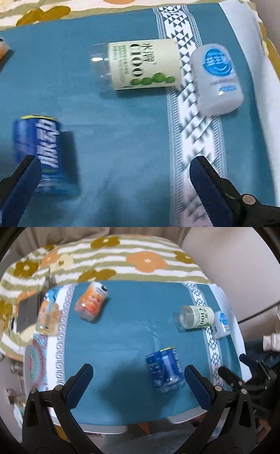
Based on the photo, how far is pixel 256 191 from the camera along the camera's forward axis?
0.212m

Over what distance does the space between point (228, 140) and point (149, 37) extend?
0.657 ft

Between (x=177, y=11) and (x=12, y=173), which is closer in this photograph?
(x=12, y=173)

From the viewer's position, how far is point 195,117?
0.254m

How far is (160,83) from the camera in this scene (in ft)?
0.780

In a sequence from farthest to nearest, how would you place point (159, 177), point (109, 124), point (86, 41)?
point (86, 41), point (109, 124), point (159, 177)

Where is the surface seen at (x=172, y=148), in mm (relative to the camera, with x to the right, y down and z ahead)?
(41, 43, 239)

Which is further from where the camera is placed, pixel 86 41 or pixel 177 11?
pixel 177 11

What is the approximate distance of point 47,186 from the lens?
0.174 meters

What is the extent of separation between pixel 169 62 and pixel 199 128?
94 millimetres

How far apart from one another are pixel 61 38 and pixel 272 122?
1.160ft

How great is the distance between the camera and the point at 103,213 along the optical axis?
20.8cm

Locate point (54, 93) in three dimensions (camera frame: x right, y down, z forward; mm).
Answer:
(-125, -30, 267)

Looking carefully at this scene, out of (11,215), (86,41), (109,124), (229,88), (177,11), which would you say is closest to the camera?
(11,215)

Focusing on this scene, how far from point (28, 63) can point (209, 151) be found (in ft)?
1.030

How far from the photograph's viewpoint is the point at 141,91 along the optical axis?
268mm

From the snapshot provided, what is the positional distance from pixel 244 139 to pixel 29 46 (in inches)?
15.28

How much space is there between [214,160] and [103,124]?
0.494ft

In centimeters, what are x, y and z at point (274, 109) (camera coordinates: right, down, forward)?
(16.9, -0.3, 20.3)

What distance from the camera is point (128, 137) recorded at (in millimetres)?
244

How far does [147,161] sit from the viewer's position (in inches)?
9.18

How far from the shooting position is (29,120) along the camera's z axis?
0.601ft
